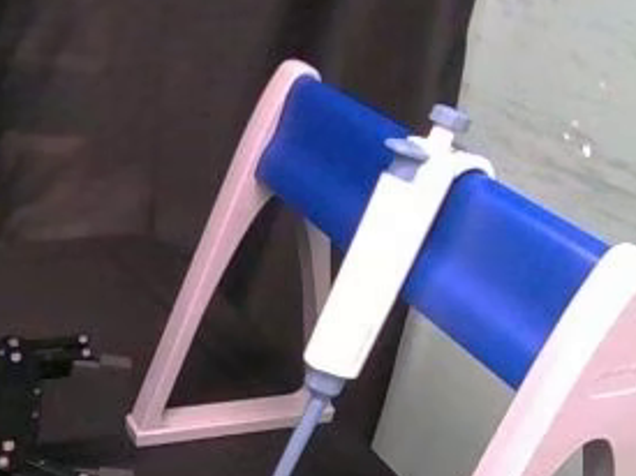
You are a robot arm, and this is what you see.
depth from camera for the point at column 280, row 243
101.1 cm.
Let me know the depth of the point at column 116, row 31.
85.6 cm.
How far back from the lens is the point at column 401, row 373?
109.5 cm.
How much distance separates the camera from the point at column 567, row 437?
37.8 cm.
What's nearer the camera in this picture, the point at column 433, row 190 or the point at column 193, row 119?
The point at column 433, row 190.
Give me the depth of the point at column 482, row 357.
41.3 cm.
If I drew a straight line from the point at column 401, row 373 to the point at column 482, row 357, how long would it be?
69.2 cm.
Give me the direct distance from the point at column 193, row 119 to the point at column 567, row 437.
62.5 cm.
